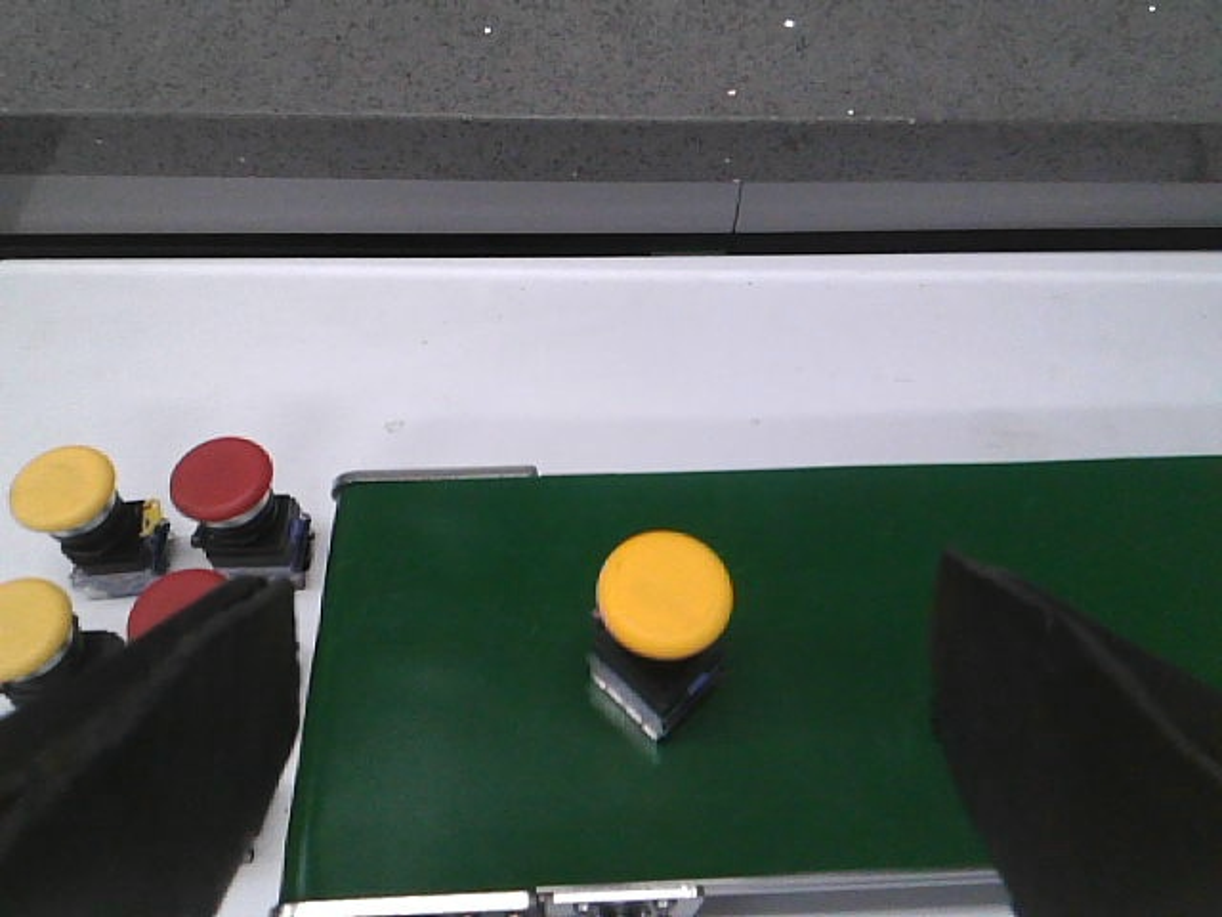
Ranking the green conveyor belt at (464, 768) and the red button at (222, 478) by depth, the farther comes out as the red button.
